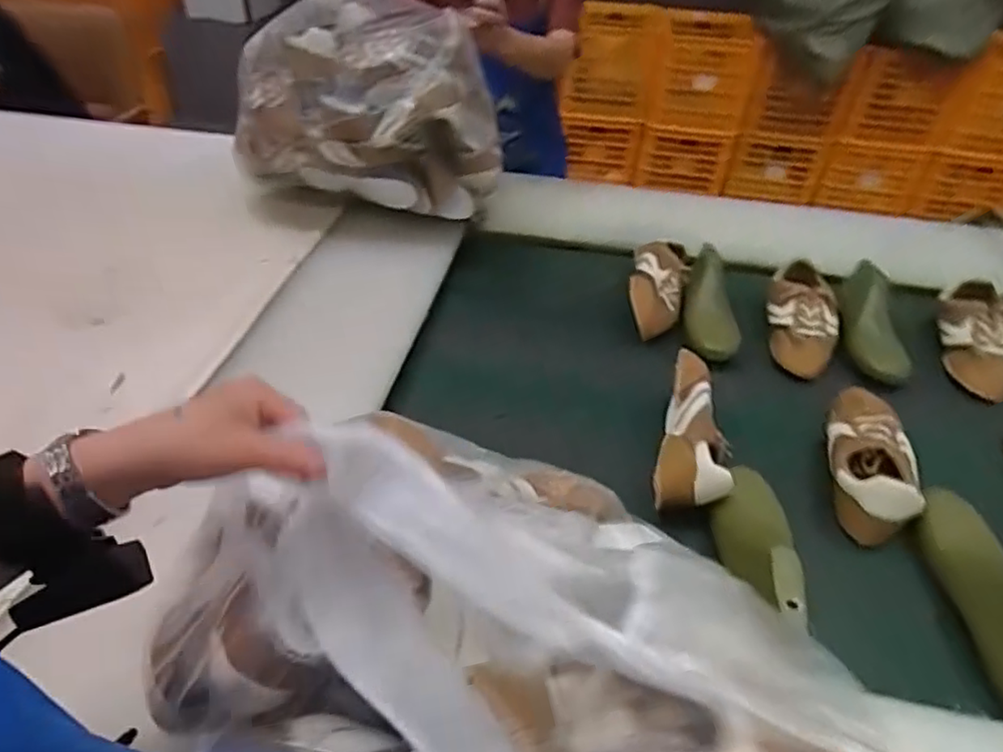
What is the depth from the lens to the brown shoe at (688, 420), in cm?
78.7
